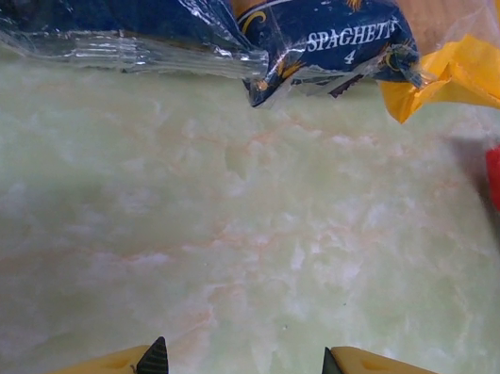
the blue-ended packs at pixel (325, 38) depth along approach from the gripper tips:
7.4 centimeters
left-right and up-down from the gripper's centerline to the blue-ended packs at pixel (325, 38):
right: 2.6 centimeters / up: 6.7 centimeters
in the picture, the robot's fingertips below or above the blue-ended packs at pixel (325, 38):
below
